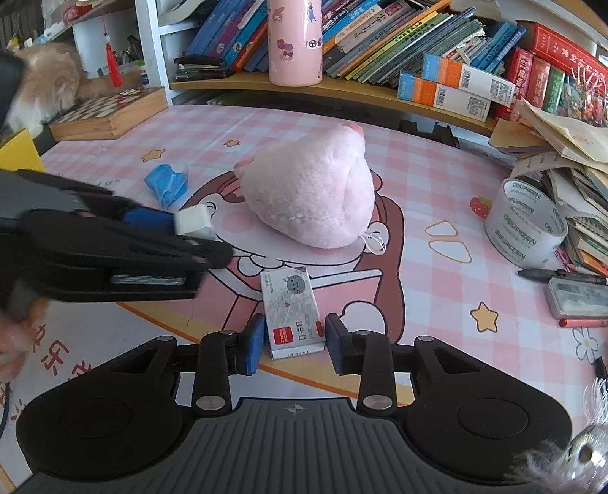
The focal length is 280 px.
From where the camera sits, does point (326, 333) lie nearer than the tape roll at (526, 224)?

yep

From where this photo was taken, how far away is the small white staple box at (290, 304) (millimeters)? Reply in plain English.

Somewhere near 145 mm.

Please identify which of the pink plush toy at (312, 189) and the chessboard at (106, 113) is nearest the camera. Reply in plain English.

The pink plush toy is closer to the camera.

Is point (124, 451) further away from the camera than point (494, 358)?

nope

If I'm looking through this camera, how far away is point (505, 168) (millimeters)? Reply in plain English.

Somewhere near 311 mm.

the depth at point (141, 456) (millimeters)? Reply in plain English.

37 mm or so.

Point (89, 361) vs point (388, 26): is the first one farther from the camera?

nope

